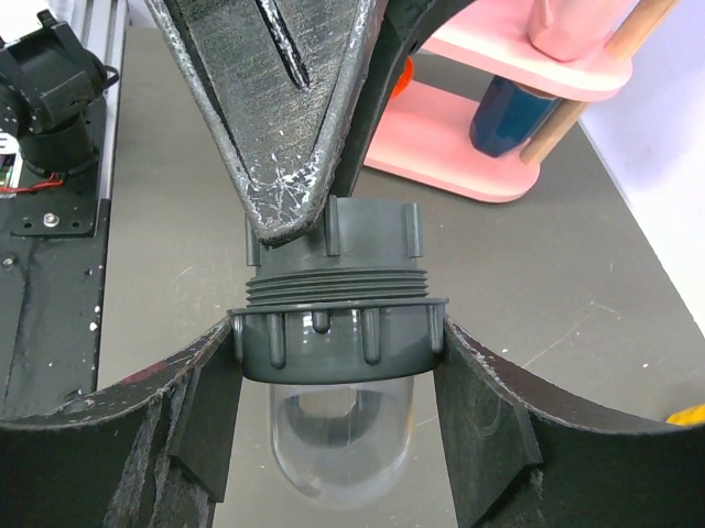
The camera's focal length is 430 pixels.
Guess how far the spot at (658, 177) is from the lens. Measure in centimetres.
64.5 cm.
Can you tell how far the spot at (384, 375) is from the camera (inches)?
4.3 in.
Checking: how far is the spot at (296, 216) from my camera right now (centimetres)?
9.5 cm.
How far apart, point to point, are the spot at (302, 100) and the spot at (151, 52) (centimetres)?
60.5 cm.
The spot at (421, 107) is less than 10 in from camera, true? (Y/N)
N.
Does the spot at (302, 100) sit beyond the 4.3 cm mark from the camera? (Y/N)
Y.
